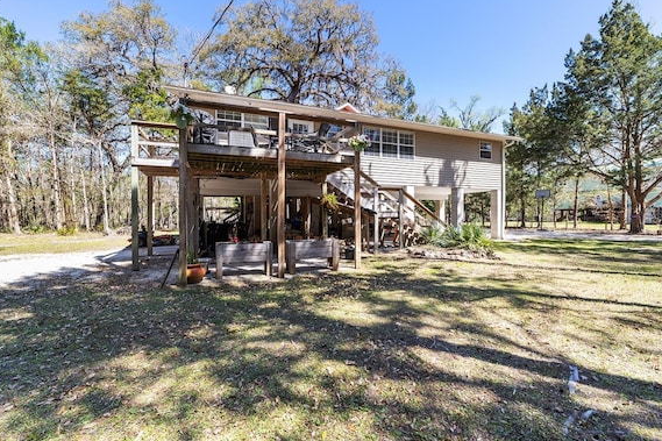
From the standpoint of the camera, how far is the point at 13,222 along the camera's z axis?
1999cm

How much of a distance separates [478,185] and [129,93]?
21.2 metres

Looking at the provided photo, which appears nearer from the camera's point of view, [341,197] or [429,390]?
[429,390]

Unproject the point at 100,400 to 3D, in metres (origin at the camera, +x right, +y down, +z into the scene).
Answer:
(-1.89, 1.48, 2.56)

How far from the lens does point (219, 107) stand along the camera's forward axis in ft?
20.2

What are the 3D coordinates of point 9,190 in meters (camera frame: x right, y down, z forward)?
(-20.18, -1.93, 19.25)

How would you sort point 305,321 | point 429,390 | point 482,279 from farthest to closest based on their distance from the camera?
point 482,279, point 305,321, point 429,390

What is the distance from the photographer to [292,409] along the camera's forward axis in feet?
8.09

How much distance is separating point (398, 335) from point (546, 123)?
75.1ft

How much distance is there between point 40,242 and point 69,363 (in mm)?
16673

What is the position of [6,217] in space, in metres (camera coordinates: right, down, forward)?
(-23.64, -0.28, 22.35)

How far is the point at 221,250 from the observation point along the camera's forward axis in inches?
266

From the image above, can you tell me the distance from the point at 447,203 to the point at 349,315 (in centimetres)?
1921

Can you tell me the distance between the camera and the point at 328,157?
7554mm

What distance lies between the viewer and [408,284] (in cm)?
647

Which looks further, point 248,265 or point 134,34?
point 134,34

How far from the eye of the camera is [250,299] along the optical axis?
17.8ft

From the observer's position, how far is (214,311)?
4808 mm

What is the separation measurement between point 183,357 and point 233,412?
1.21 meters

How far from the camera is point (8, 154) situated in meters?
18.9

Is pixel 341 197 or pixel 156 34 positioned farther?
pixel 156 34

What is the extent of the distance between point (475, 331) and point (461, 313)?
66 centimetres

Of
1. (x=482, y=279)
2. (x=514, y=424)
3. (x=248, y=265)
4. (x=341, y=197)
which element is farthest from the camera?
(x=341, y=197)
